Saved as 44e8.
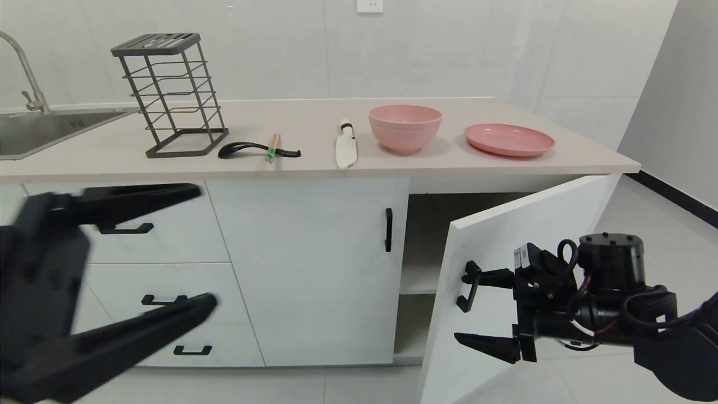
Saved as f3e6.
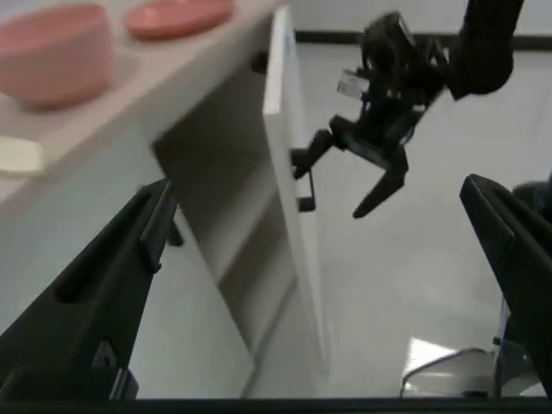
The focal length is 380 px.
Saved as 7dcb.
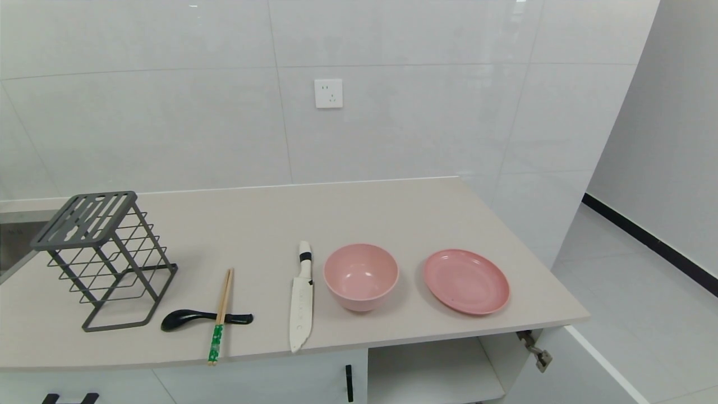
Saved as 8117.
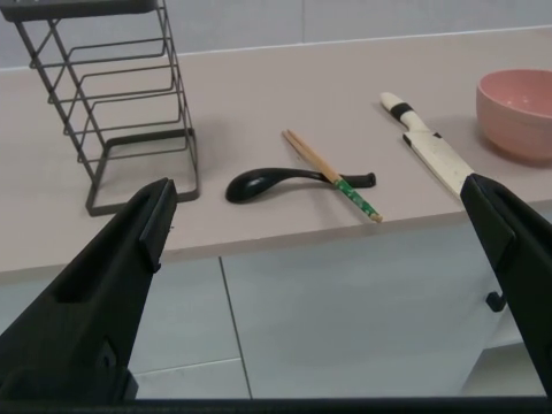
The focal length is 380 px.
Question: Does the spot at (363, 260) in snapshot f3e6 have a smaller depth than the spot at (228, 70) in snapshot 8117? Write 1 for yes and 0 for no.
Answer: 0

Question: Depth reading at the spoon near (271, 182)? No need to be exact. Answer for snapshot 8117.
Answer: 40 centimeters.

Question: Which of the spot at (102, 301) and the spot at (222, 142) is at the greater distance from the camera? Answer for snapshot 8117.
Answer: The spot at (222, 142).

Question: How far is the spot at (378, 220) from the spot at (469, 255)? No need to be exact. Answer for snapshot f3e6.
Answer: 31 centimeters.

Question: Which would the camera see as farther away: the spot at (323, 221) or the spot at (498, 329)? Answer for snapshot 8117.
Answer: The spot at (498, 329).

